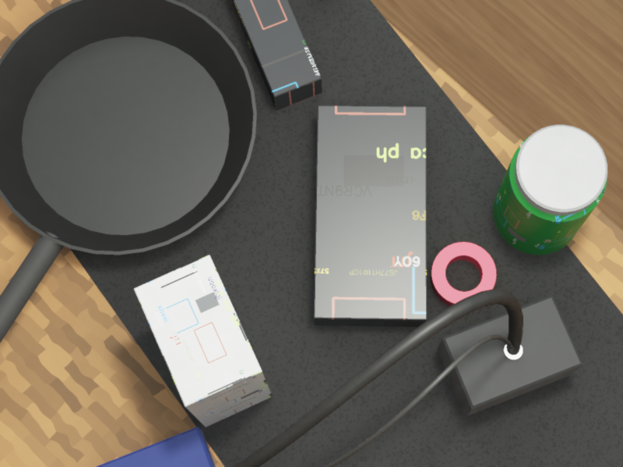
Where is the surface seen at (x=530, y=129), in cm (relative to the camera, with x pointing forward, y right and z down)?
(206.6, 33.2, -15.8)

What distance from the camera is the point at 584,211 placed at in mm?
1066

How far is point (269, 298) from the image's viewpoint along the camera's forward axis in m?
1.185

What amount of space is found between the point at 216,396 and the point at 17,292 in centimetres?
21.7

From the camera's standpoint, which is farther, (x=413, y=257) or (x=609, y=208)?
(x=609, y=208)

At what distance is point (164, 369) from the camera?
1173mm

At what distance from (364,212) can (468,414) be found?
191mm

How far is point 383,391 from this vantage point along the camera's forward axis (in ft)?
3.819

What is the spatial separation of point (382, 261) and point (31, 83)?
1.172 feet

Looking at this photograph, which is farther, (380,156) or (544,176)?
(380,156)

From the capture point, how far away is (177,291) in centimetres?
102.6

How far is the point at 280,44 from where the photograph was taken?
119.9 centimetres

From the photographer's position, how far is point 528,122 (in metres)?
2.069

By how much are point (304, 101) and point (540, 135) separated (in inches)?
9.89

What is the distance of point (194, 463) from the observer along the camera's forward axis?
1.116 meters

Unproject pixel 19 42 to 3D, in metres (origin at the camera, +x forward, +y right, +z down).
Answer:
(1.200, -0.257, -0.168)

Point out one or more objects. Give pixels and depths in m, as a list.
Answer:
- pan [118,131]: 1.220 m

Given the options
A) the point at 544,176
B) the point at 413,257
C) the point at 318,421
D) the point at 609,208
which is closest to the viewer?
the point at 318,421
